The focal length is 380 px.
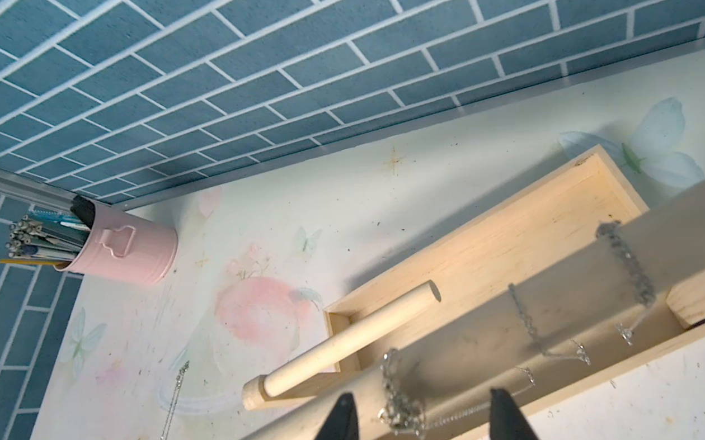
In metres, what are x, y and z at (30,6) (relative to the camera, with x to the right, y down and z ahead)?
(-0.294, -0.188, 0.393)

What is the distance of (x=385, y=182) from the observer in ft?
1.514

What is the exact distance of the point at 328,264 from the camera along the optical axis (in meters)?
0.475

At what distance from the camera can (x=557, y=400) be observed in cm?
28.4

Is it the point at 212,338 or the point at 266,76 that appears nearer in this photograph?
the point at 266,76

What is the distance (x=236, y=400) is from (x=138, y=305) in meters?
0.273

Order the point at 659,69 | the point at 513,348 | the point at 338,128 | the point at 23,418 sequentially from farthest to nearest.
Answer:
the point at 23,418 → the point at 338,128 → the point at 659,69 → the point at 513,348

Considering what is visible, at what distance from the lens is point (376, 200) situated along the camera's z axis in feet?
1.513

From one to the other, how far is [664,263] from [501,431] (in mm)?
57

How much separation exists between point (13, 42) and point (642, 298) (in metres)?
0.583

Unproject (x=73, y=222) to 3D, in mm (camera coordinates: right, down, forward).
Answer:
(-354, -1, 558)

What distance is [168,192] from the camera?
750 millimetres

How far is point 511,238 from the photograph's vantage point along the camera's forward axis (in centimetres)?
34.6

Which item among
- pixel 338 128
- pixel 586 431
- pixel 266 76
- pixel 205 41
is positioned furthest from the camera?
pixel 338 128

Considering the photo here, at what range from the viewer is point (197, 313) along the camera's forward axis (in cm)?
58.2

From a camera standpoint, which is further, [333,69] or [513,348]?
[333,69]

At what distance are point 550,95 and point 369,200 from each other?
0.776ft

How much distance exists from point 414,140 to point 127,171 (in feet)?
1.737

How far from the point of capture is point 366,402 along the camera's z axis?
12.0 cm

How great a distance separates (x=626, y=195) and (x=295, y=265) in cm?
37.8

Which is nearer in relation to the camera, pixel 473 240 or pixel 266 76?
pixel 473 240

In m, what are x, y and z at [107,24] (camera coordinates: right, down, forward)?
(-0.235, -0.181, 0.400)

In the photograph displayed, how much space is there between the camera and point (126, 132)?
59.4 cm
